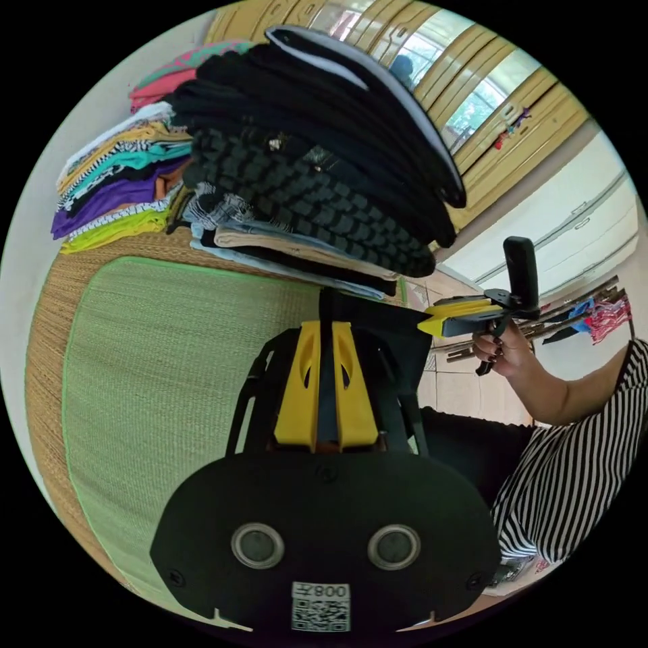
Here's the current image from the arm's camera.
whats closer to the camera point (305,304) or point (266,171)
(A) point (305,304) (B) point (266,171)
(B)
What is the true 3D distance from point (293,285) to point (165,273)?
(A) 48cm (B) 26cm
(B)
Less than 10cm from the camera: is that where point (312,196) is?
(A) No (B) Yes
(A)
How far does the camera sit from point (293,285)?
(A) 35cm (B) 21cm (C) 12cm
(A)
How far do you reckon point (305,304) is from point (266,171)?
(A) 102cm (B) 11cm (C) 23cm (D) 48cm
(C)
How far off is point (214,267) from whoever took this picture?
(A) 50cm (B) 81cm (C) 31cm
(C)
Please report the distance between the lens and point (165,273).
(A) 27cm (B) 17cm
(A)
